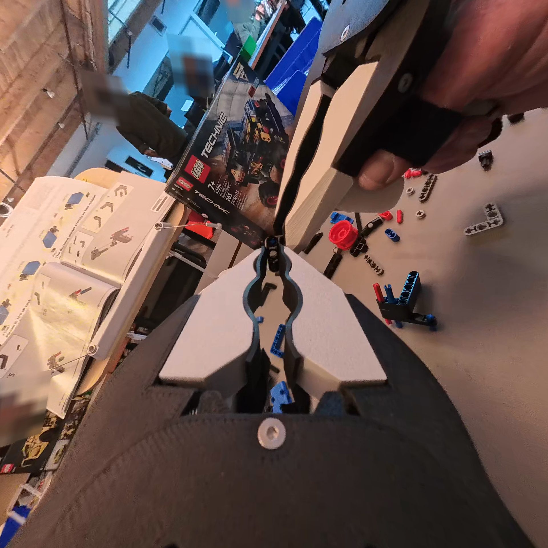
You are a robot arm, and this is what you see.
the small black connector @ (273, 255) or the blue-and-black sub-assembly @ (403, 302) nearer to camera Closer: the small black connector
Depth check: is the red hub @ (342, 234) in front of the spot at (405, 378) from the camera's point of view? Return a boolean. false
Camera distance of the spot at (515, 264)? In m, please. About 0.158 m.
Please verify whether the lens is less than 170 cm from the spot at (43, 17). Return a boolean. false
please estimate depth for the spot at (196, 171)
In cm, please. 31.9 cm from the camera.
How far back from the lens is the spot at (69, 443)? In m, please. It's 1.460 m away.
